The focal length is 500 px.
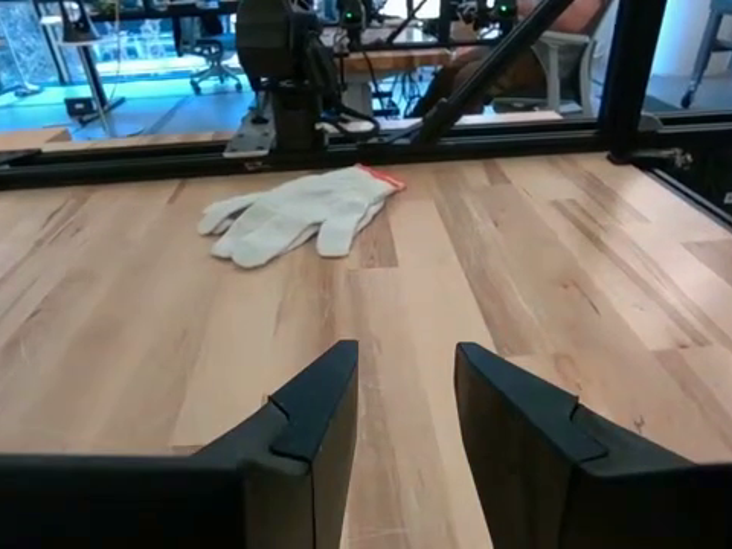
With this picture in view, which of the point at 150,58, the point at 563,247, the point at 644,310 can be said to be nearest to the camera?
the point at 644,310

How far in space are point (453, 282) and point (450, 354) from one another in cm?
7.6

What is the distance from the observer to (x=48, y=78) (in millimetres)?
3526

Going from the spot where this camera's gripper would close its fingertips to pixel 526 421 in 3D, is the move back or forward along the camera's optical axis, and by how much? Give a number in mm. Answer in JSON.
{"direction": "back", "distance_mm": 40}

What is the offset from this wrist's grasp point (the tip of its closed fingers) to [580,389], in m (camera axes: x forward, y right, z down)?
(0.153, 0.105, 0.041)

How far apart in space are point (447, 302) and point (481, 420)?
0.817 feet

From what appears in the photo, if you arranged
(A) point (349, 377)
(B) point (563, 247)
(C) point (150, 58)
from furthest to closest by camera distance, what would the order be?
(C) point (150, 58), (B) point (563, 247), (A) point (349, 377)

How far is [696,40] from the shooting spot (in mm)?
3327

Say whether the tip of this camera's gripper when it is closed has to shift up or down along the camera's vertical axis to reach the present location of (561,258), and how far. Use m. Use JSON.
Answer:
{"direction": "up", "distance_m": 0.032}

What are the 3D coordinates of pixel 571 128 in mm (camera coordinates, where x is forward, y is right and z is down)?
(592, 246, -175)

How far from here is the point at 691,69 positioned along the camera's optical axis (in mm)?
3416

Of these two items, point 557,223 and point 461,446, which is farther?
point 557,223

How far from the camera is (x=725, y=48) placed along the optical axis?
10.165 feet

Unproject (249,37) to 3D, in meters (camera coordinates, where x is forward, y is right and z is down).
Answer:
(0.482, -0.114, -0.232)

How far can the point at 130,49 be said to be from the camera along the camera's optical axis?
339.3 centimetres

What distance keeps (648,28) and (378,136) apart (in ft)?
0.976

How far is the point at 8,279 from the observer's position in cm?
38.2

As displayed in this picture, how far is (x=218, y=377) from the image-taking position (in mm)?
281

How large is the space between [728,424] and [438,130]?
40.2 centimetres

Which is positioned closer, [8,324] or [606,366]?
[606,366]

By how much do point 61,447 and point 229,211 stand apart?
0.264m

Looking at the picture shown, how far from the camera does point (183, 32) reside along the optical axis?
3.292 m

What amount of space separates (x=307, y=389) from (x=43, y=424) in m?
0.247

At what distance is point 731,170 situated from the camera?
57.8 centimetres

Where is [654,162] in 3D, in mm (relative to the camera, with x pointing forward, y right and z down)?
(537, 315, -122)

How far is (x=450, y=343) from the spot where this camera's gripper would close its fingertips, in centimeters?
19.5

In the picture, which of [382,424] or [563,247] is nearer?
[382,424]
